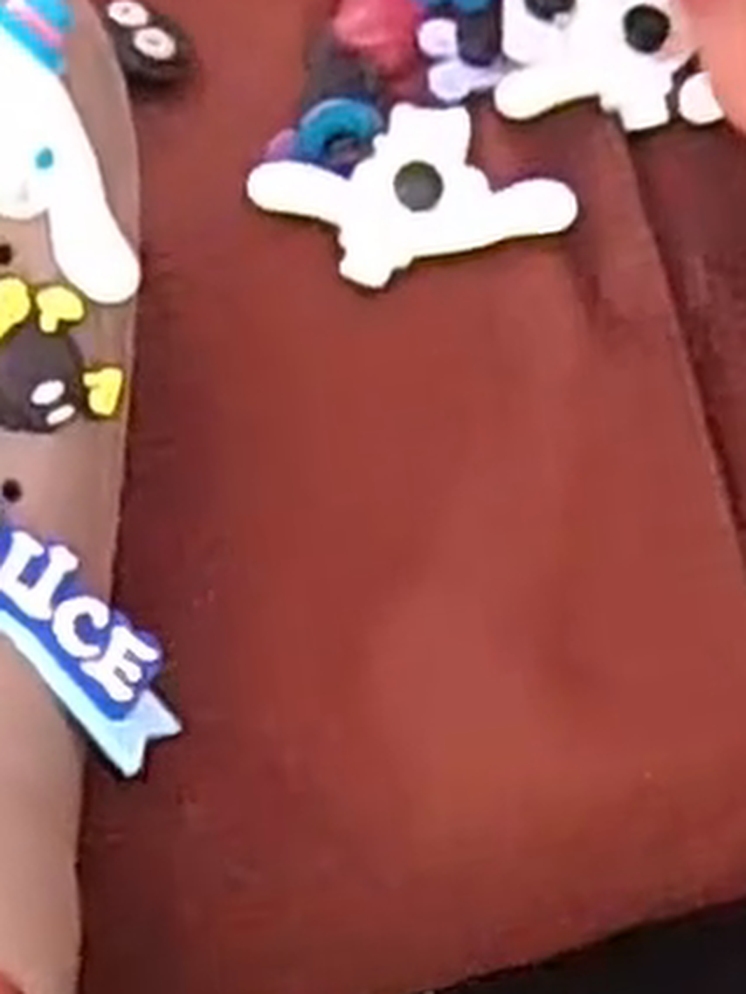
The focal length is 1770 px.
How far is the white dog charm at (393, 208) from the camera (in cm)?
36.6
